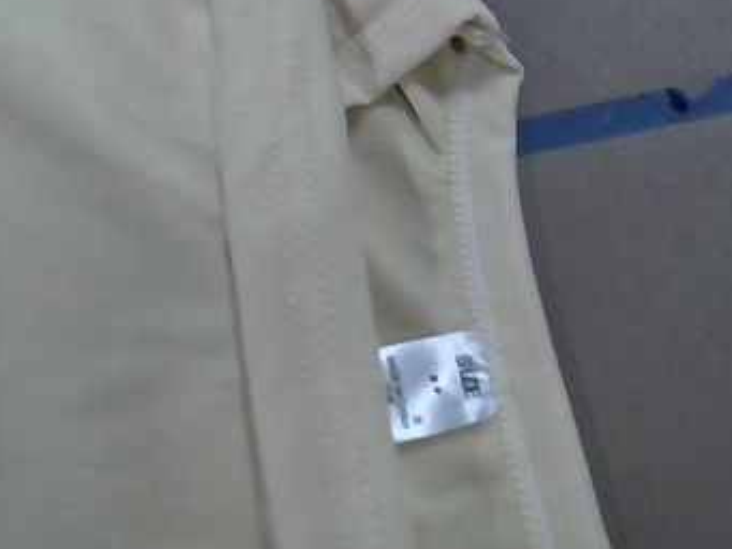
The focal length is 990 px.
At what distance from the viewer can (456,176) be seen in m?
0.233

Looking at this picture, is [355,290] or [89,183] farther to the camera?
[89,183]

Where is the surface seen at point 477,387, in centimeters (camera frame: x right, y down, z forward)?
(2.4, 2.4, 21.2)

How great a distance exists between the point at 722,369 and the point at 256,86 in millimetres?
127

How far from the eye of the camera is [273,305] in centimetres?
22.1

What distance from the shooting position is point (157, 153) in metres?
0.246

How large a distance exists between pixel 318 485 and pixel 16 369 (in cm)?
7.7

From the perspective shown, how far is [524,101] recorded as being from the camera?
0.241 m

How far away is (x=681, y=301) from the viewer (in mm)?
214

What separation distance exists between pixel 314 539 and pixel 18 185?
11.3cm

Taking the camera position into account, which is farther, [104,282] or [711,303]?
[104,282]

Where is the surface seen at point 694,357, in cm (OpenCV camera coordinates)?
(7.1, 1.8, 20.9)

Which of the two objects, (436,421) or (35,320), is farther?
(35,320)

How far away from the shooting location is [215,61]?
0.254 m

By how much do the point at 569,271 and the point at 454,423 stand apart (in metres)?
0.044

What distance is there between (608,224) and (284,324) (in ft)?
0.252

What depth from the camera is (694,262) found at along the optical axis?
0.712 feet

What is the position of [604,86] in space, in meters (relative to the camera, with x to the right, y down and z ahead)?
(0.058, -0.046, 0.238)

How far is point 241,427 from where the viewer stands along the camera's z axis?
21.9cm

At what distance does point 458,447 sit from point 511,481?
0.54 inches

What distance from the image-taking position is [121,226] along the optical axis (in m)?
0.241
